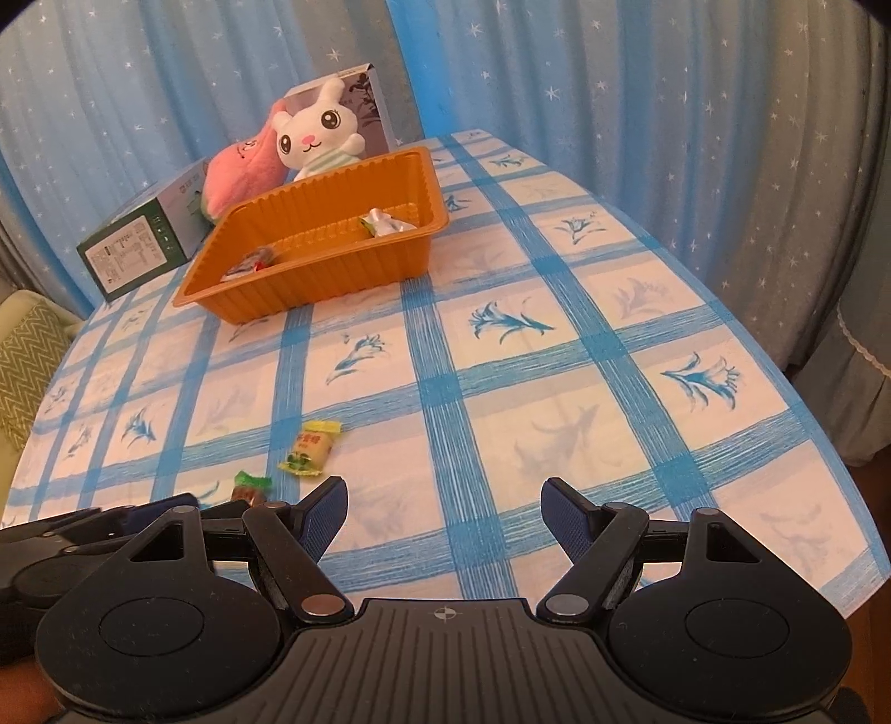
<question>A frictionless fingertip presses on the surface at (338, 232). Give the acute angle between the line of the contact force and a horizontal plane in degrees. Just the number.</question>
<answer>85</answer>
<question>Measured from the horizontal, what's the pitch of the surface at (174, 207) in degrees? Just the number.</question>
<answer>89</answer>
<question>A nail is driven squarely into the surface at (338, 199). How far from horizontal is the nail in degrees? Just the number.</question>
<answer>10</answer>
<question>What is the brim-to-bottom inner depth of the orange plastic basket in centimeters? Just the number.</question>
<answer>6.4</answer>
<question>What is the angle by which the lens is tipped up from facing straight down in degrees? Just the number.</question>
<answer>45</answer>
